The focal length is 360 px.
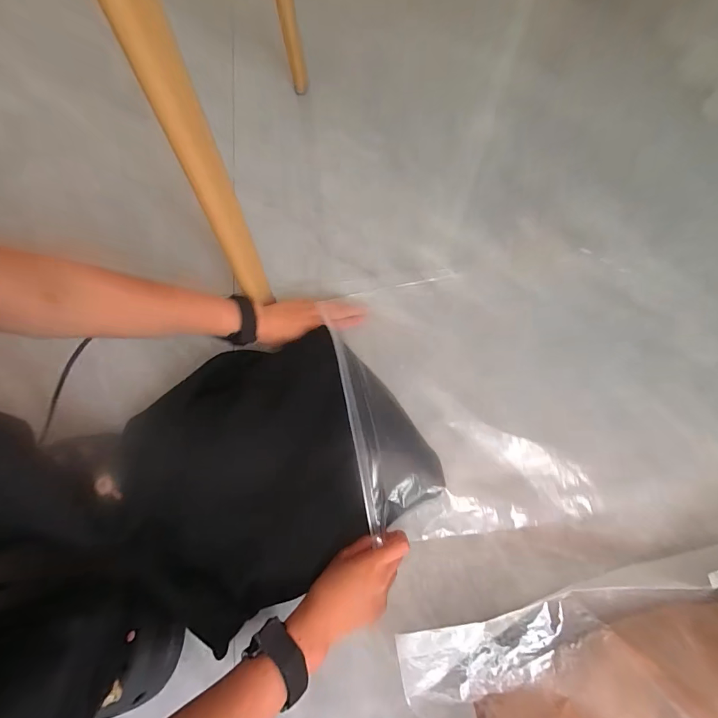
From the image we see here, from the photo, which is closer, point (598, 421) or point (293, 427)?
point (293, 427)

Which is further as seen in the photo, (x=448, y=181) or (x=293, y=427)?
(x=448, y=181)

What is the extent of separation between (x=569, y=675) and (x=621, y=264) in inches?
20.99

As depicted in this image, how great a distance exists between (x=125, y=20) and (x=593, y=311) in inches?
23.20

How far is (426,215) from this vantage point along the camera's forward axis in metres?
0.588

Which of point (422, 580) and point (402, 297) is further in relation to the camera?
point (402, 297)

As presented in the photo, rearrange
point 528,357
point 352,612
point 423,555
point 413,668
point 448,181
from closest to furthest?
point 413,668, point 352,612, point 423,555, point 528,357, point 448,181

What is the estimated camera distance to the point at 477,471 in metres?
0.425

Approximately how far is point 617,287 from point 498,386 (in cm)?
26.1

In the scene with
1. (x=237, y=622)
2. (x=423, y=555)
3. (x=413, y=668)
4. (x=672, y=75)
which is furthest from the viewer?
(x=672, y=75)

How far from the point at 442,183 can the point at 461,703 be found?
0.659 metres

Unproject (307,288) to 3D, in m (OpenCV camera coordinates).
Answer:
(-0.078, -0.107, 0.548)

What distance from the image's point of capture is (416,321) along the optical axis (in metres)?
0.517

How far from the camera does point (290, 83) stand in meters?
0.703

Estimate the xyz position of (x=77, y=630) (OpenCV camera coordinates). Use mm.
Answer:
(-209, 202, 269)

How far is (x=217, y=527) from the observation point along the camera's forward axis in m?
0.384

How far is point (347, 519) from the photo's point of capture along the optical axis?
1.292ft

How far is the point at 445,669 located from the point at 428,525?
0.385ft

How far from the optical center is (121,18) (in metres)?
0.216

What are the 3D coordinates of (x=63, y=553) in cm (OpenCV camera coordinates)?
(-26.6, 17.5, 32.6)

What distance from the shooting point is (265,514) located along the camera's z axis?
39.7 cm

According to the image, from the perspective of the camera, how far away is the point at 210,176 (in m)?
0.316

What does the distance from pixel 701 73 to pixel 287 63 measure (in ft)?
3.070
